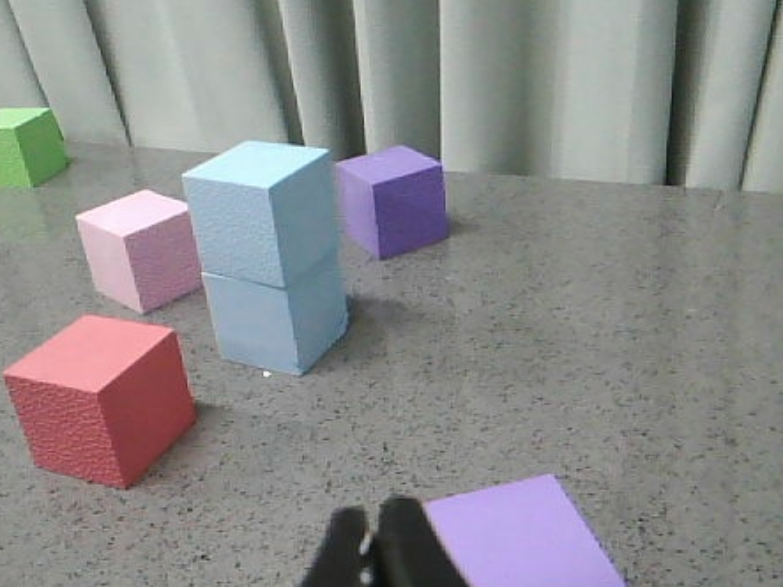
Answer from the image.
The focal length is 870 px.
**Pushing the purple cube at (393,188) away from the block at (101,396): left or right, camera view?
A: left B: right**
B

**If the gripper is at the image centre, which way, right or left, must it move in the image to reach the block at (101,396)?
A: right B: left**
B

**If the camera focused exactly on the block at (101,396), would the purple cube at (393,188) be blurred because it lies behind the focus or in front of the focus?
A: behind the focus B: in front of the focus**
A

